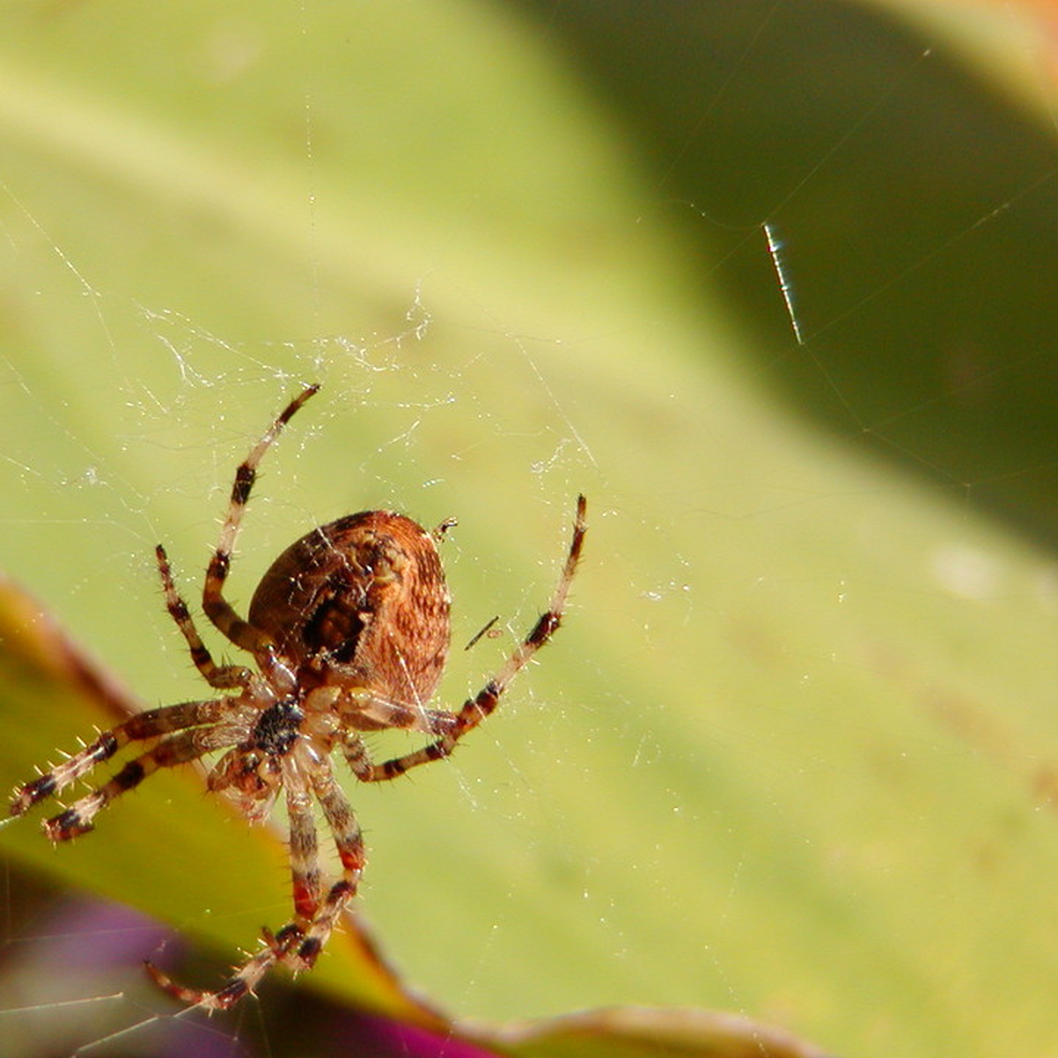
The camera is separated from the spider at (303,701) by 3 in.
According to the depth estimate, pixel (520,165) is 3 in from the camera.
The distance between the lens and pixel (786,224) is 3 in.
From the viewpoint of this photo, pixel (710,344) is 3 in away.
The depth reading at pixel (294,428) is 3 in.
